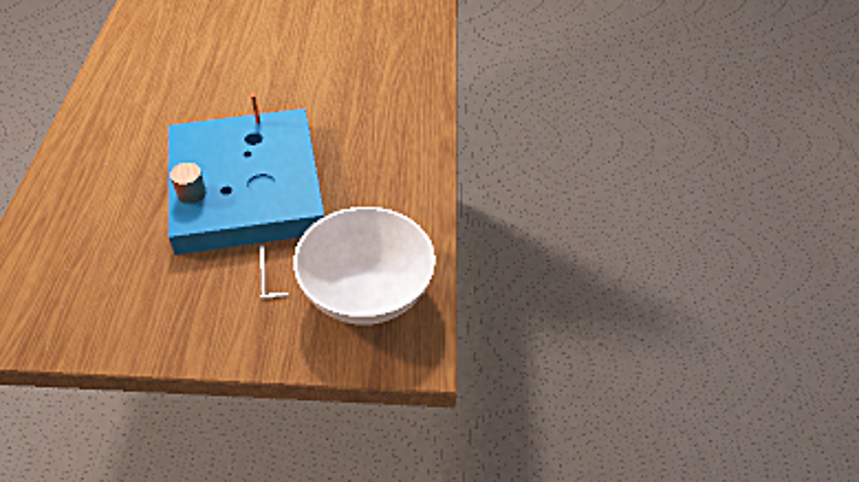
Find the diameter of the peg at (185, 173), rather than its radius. about 1.3 in
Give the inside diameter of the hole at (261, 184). about 1.3 in
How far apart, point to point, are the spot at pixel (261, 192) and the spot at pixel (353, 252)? about 5.1 in
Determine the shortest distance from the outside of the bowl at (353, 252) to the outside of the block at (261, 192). about 1.1 in
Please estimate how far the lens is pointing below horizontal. about 49 degrees
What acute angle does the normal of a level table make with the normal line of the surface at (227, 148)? about 0 degrees
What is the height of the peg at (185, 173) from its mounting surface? about 1.2 in
